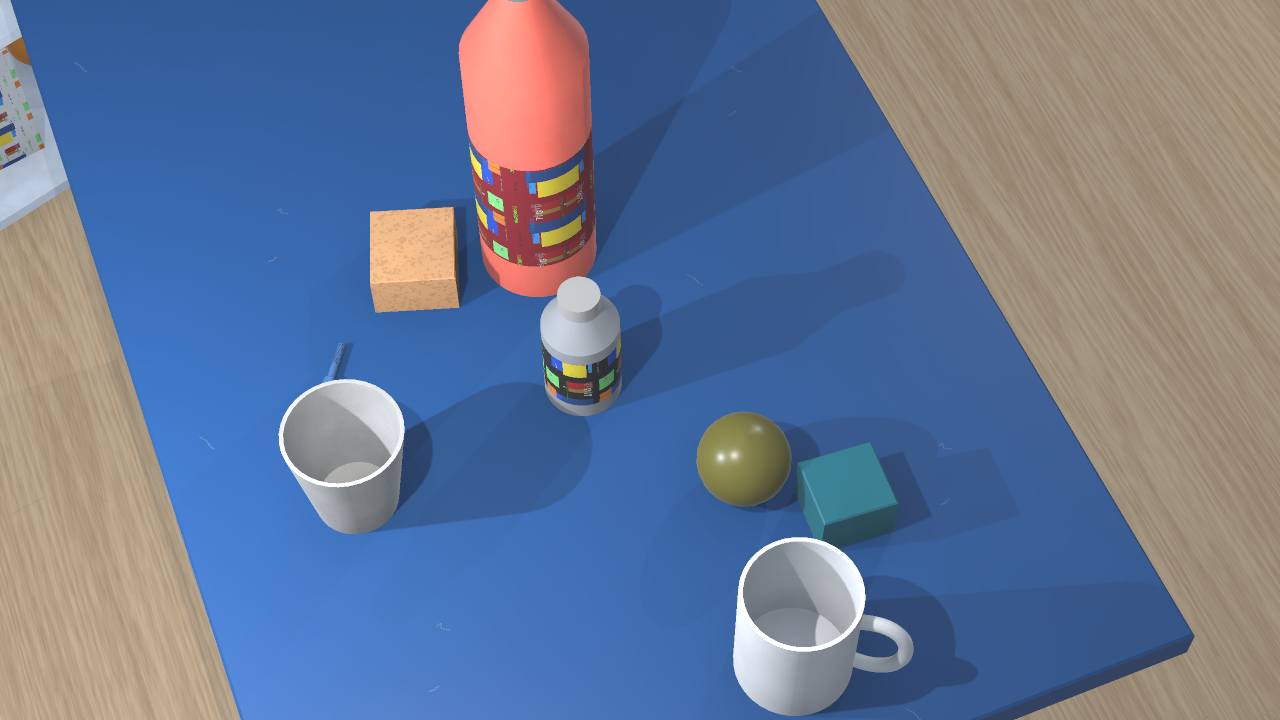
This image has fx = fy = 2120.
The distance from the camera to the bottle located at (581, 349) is 1.5 metres.
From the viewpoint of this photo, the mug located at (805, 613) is 1.5 metres away.
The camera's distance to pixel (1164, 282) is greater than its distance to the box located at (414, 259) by 1.0 metres.
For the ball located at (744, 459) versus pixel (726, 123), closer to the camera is the ball located at (744, 459).
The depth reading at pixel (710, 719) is 1.4 metres.
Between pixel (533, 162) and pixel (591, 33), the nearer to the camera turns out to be pixel (533, 162).
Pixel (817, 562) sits 1.4 metres from the camera.
